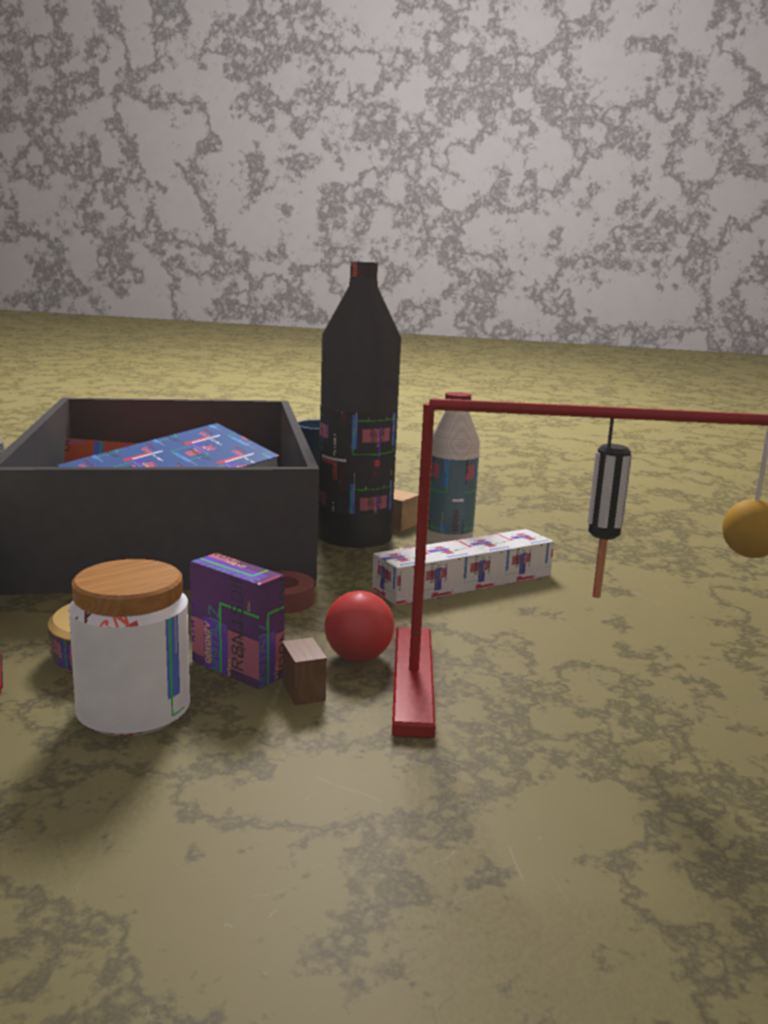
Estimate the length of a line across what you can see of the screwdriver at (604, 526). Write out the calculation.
Real span ≈ 11.8 cm
Endpoints: (595, 597), (615, 444)
Span in pixels = sqrt((615 - 595)^2 + (597 - 444)^2) = 154 px
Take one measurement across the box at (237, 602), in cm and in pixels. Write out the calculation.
Real span ≈ 9.1 cm
Endpoints: (237, 560), (237, 679)
Span in pixels = 679 - 560 = 119 px
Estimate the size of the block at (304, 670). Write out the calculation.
Real span ≈ 4.7 cm
Endpoints: (304, 639), (304, 703)
Span in pixels = 703 - 639 = 64 px
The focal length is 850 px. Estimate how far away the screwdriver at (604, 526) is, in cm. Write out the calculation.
Distance = focal length * real span / span in pixels = 850 * 11.8 / 154 = 65.1 cm
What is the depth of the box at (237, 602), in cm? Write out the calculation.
Distance = focal length * real span / span in pixels = 850 * 9.1 / 119 = 65.0 cm
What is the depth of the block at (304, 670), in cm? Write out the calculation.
Distance = focal length * real span / span in pixels = 850 * 4.7 / 64 = 62.4 cm
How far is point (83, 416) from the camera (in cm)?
113.6
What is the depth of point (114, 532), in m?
0.795
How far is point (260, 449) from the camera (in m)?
0.960
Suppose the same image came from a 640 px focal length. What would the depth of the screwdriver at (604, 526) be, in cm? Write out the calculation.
Distance = focal length * real span / span in pixels = 640 * 11.8 / 154 = 49.0 cm
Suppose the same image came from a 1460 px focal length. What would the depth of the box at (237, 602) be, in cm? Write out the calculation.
Distance = focal length * real span / span in pixels = 1460 * 9.1 / 119 = 111.6 cm
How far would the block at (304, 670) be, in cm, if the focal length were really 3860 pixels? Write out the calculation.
Distance = focal length * real span / span in pixels = 3860 * 4.7 / 64 = 283.5 cm
